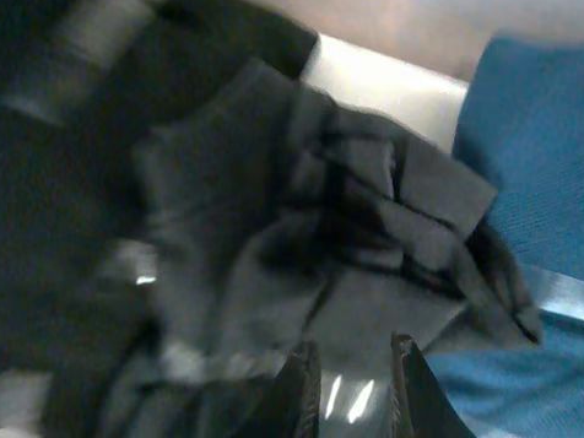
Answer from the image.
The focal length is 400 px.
how far to the black garment at pixel [44, 199] from gripper tips in each direction
No need to be exact. Tell me briefly.
Go 0.08 meters left, 0.03 meters up and 0.03 meters forward.
